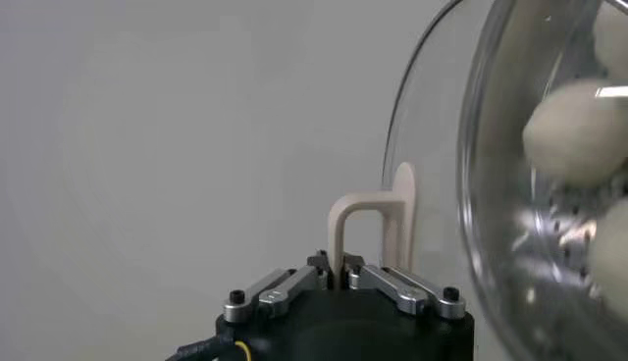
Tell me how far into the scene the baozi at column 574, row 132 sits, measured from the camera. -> 8.7 inches
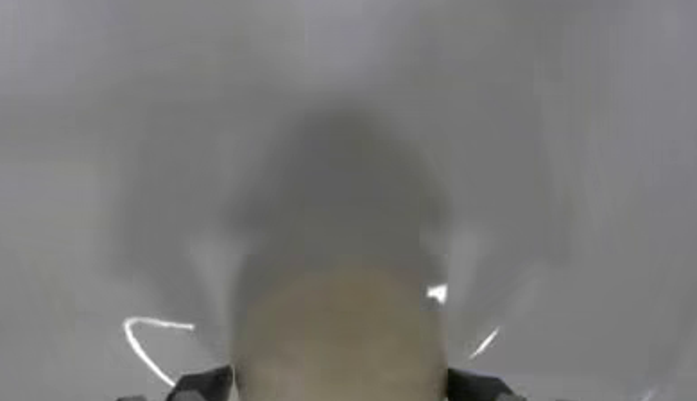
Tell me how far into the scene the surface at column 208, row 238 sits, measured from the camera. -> 9.2 inches
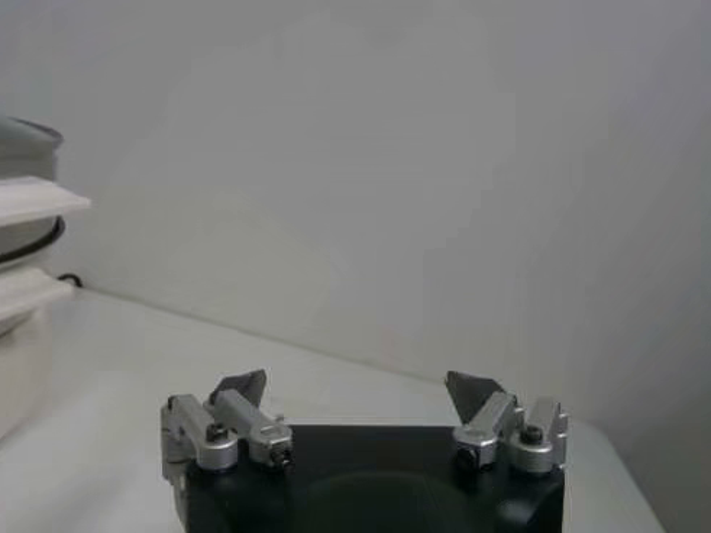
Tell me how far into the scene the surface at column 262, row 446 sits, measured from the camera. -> 5.5 inches
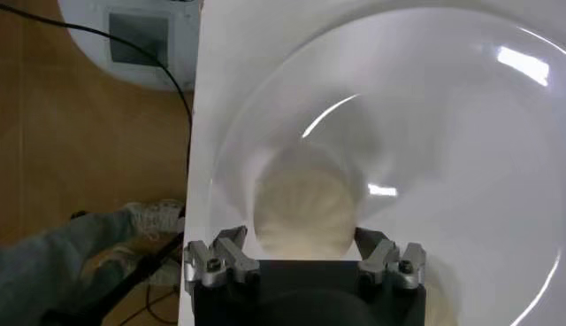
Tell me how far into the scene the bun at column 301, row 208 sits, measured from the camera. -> 8.8 inches
